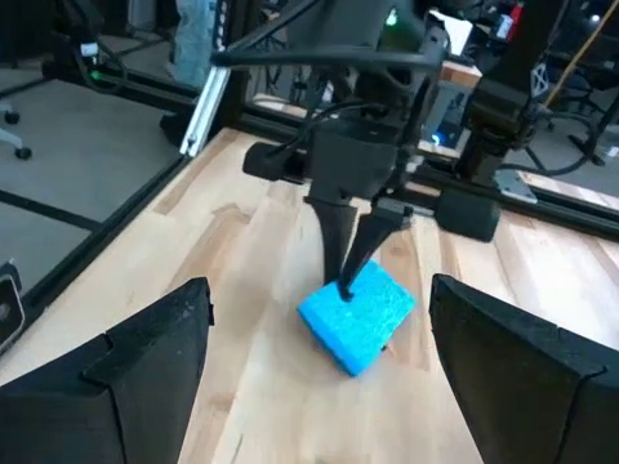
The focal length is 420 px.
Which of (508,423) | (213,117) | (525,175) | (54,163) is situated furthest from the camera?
(54,163)

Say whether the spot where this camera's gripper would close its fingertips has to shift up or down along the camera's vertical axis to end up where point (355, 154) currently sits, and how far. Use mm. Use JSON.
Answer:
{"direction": "up", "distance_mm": 63}

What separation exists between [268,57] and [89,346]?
191mm

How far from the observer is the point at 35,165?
5.771 ft

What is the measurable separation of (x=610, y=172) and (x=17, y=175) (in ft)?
14.053

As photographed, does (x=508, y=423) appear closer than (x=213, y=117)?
Yes

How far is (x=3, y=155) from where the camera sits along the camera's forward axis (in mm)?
1760

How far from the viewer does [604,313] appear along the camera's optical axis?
44.4 centimetres

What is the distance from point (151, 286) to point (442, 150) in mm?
535

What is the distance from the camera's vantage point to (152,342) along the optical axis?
70mm

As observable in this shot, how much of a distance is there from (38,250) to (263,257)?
4.342ft

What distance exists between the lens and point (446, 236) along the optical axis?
49.5 centimetres

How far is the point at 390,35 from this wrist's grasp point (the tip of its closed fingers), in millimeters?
180

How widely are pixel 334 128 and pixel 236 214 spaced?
195mm

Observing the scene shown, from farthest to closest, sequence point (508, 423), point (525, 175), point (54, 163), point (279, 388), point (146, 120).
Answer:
point (146, 120) → point (54, 163) → point (525, 175) → point (279, 388) → point (508, 423)

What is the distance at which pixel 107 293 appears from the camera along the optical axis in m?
0.305

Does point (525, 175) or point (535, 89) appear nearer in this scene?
point (535, 89)

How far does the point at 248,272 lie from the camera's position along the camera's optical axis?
1.185ft

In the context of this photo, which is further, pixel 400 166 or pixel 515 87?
pixel 515 87

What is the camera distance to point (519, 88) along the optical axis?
49.3 cm

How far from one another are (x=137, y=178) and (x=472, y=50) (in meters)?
1.492

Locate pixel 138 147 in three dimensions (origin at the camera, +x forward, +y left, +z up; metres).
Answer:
(2.088, 0.867, 0.429)

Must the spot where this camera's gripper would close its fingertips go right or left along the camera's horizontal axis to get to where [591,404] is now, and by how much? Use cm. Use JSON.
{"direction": "right", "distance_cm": 3.3}

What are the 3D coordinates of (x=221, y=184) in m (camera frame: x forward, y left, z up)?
(0.466, 0.099, 0.053)

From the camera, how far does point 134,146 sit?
2089 millimetres

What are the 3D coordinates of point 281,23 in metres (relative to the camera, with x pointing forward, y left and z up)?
(0.227, 0.015, 0.113)

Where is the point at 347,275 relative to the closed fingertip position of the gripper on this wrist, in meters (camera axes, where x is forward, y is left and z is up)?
(0.206, -0.023, -0.013)
